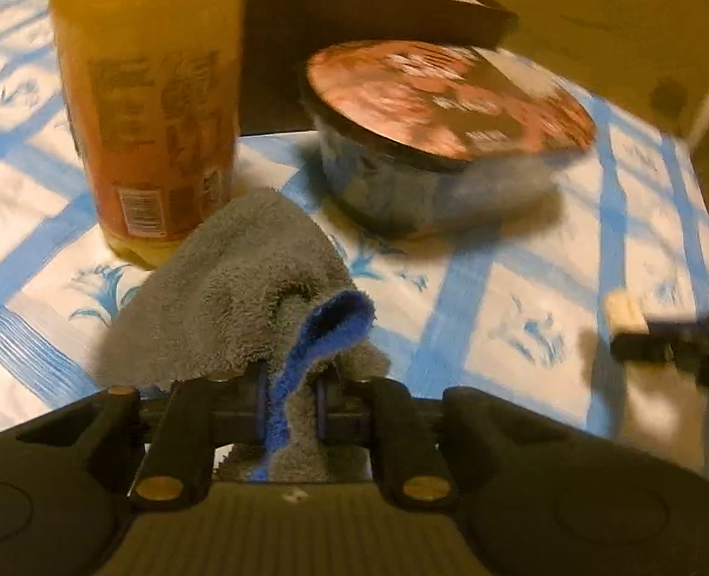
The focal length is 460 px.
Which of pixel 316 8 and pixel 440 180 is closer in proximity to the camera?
pixel 440 180

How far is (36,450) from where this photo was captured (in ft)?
0.195

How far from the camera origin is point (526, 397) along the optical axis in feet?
0.786

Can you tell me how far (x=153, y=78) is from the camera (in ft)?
0.487

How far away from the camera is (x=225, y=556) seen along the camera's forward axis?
4.8 cm

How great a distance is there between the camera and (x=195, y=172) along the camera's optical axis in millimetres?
199

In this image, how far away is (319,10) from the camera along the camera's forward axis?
252 millimetres

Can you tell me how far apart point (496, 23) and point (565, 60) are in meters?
0.288

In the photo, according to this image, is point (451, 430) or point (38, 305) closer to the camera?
point (451, 430)

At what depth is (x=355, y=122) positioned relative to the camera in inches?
8.24

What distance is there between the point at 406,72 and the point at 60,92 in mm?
303

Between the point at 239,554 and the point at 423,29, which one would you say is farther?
the point at 423,29

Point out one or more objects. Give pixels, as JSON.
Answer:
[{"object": "towel", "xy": [239, 301]}]

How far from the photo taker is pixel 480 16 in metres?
0.303

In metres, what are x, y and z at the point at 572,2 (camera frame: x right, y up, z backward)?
(0.300, 0.357, -0.456)

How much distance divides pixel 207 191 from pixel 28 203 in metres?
0.142

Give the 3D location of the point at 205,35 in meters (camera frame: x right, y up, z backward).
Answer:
(-0.056, 0.098, -0.150)

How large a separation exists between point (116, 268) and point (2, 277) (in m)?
0.073
